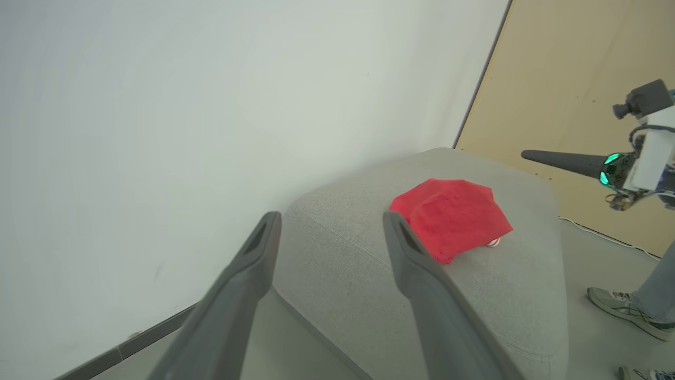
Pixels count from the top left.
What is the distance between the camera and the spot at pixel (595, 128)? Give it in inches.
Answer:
55.4 in
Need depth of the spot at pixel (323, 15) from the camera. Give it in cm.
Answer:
53.7 cm
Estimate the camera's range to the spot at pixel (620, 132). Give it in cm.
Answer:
134.1 cm
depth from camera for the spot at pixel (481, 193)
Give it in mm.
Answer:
414 mm
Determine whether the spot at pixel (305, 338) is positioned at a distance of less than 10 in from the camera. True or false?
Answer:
false
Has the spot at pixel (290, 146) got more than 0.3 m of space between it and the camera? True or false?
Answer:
true
